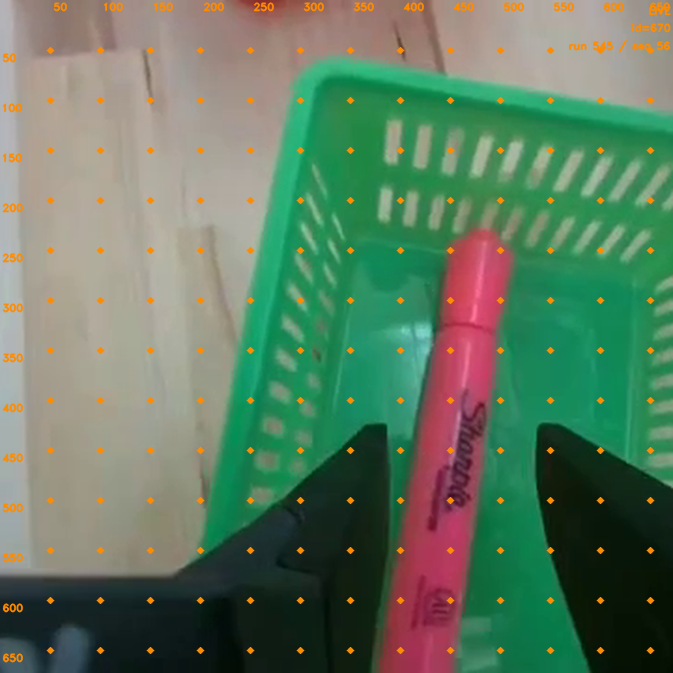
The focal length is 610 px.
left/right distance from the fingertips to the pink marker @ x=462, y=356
right: 0.4 cm

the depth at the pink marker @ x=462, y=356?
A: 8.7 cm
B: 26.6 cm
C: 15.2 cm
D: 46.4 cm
C

